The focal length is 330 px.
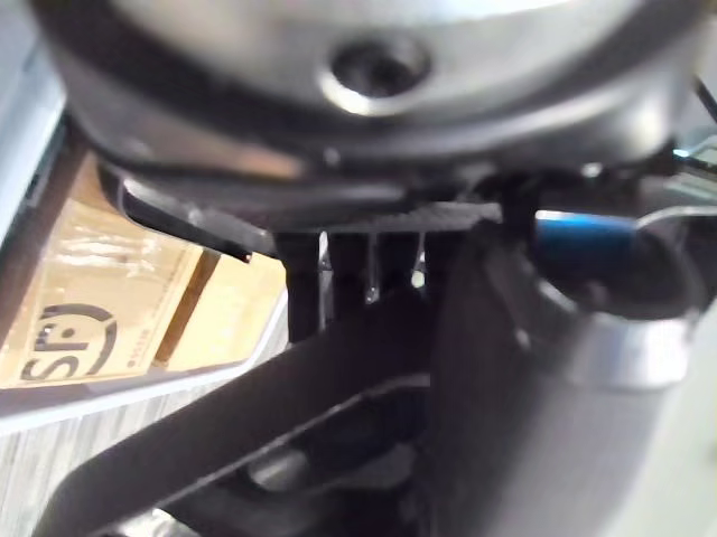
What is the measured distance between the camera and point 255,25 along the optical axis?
0.038 metres

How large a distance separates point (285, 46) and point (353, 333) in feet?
0.217

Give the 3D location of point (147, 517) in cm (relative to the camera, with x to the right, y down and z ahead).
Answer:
(-6.2, 6.3, 9.1)

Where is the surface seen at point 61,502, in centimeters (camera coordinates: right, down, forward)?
(-9.9, 6.9, 10.3)

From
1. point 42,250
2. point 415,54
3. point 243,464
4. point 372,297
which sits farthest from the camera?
point 42,250

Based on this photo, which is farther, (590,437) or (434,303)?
(434,303)

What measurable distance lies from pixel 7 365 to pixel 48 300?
0.191ft

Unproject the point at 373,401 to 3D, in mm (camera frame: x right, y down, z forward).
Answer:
(0, 30, 87)

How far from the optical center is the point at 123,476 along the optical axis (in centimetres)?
9.9

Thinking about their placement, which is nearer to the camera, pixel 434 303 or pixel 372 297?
pixel 434 303

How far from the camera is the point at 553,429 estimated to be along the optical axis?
1.83 inches

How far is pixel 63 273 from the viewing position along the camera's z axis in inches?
10.41

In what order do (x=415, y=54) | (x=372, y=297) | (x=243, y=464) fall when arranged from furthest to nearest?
1. (x=372, y=297)
2. (x=243, y=464)
3. (x=415, y=54)

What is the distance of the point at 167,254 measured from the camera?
34.7 centimetres

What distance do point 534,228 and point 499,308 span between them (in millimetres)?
13

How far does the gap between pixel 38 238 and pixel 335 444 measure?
0.289 metres

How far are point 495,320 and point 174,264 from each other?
39.2 centimetres

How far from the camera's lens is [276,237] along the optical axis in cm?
11.2

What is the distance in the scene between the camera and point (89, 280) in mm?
287

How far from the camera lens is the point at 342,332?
0.302ft

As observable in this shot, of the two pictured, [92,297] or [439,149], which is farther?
[92,297]

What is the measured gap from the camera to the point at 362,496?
9.3cm
